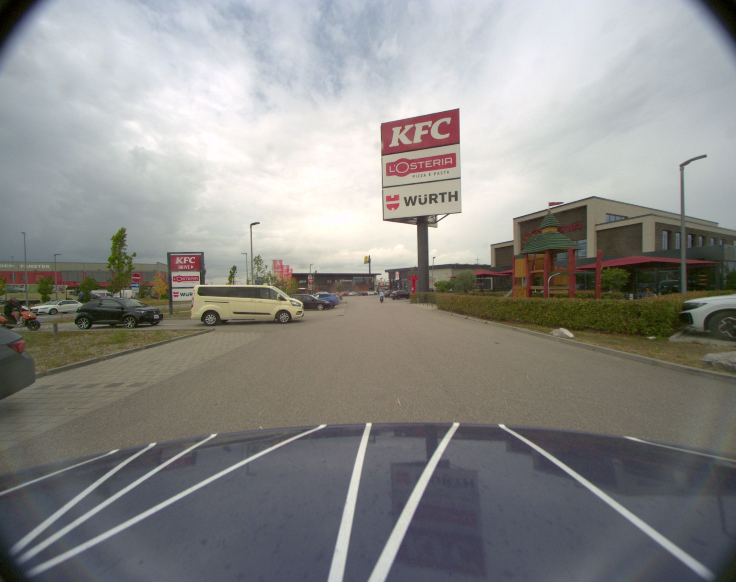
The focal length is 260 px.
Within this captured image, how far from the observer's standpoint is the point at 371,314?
18198mm

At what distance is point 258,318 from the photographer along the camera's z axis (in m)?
12.7

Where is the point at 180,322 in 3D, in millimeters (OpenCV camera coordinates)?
(-10985, 1679, 15033)

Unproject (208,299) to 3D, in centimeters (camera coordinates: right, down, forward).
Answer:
(-763, 29, 1224)

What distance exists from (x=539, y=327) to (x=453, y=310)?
6217 mm

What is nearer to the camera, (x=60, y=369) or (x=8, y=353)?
(x=8, y=353)

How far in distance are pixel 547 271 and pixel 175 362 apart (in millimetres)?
14465

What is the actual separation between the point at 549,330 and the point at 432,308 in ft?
40.4

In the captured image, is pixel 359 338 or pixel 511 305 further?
pixel 511 305

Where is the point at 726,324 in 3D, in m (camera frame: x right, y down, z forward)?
(8.95, 0.75, 6.47)

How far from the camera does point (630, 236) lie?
2150 centimetres

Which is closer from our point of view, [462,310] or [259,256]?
[462,310]

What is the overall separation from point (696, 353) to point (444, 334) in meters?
5.86

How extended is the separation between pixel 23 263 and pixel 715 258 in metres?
131

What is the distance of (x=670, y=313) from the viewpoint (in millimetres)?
6927

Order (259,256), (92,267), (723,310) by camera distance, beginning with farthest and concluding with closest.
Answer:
(92,267) > (259,256) > (723,310)

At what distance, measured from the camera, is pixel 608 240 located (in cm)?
2289

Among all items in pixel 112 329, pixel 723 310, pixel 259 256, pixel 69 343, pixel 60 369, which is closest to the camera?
pixel 60 369

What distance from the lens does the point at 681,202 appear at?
9511 millimetres

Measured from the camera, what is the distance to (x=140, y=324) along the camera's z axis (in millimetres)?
12040

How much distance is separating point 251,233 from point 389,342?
12791 mm

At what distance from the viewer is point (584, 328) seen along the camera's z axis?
8294 mm

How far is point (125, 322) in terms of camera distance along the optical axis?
11870 millimetres
